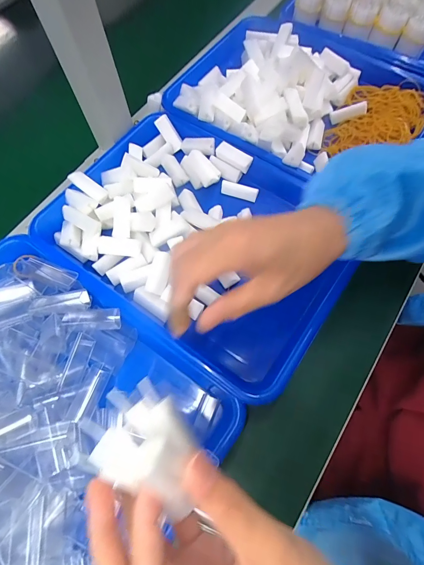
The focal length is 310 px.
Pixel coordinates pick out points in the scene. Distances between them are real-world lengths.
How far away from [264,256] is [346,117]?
0.342 meters

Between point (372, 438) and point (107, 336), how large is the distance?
0.975 ft

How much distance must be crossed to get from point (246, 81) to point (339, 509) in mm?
501

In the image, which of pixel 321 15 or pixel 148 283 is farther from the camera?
pixel 321 15

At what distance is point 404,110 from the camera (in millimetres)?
417

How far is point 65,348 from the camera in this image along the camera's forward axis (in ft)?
1.019

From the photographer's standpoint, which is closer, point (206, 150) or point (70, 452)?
point (70, 452)

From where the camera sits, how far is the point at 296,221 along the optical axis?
0.229m

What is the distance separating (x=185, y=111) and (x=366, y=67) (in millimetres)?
279

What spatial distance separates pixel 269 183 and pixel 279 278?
0.695 feet

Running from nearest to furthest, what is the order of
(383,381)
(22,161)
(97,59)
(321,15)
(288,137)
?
1. (97,59)
2. (383,381)
3. (288,137)
4. (321,15)
5. (22,161)

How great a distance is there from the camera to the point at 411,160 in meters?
0.232

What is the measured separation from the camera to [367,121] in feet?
1.379

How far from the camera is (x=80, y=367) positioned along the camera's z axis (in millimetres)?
311

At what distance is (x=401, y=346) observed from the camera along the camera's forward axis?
0.363 meters

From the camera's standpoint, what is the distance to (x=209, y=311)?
0.774 feet

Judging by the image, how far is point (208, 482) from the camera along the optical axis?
16.5cm

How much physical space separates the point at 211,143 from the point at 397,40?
0.322m

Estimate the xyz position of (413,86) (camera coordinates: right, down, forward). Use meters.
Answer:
(0.284, -0.276, 0.443)

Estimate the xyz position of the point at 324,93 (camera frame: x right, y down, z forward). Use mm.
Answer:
(153, -257, 428)

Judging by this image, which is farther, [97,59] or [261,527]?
[97,59]

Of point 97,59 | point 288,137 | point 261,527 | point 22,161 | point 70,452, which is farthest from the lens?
point 22,161

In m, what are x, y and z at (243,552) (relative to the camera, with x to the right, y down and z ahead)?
(0.016, 0.134, 0.156)
